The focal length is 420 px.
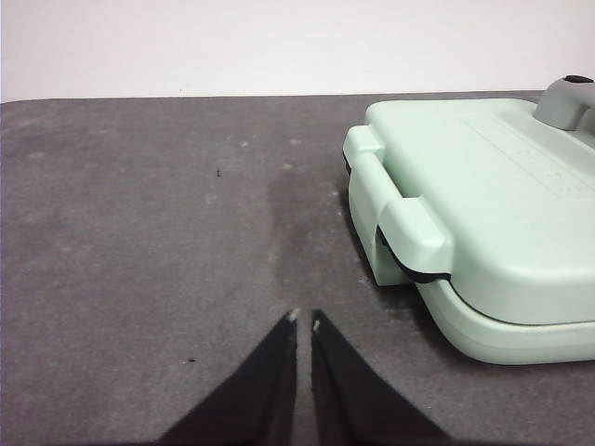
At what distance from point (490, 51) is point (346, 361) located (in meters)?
0.756

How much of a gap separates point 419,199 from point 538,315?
0.090m

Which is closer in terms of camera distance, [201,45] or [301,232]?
[301,232]

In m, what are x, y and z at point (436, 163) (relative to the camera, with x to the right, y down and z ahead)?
(0.088, -0.040, 0.282)

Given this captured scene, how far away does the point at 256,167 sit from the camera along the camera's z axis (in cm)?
47.0

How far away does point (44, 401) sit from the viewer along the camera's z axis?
0.228 m

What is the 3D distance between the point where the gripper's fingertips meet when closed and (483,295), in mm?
122

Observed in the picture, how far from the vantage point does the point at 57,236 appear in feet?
1.156

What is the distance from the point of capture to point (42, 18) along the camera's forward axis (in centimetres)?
59.6

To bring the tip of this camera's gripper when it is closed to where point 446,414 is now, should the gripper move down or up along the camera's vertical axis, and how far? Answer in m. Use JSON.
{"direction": "down", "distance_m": 0.073}

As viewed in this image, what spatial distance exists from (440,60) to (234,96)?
0.345 m

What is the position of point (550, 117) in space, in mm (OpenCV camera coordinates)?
(195, -84, 336)

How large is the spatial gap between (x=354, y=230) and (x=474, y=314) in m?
0.165

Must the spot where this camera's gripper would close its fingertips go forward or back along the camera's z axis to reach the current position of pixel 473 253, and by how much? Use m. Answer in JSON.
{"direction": "forward", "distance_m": 0.088}

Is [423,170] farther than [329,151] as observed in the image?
No

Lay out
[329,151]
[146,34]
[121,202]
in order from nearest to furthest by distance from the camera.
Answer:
1. [121,202]
2. [329,151]
3. [146,34]

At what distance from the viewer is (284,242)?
13.94 inches

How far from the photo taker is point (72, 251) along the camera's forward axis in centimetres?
33.7

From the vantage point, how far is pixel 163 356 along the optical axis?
0.255 m

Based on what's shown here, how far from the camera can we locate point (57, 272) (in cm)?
31.5

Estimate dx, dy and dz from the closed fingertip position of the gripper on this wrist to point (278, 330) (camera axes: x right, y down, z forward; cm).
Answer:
(-0.8, -0.3, -1.6)

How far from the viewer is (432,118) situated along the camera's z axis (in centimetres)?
35.3

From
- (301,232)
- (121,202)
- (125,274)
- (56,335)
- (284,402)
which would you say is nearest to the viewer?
(284,402)

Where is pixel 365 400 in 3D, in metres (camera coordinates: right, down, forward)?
(0.011, 0.032, 0.076)

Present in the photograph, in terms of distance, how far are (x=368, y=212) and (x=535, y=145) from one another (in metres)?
0.131

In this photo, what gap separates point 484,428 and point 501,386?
0.031 metres

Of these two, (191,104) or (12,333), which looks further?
(191,104)
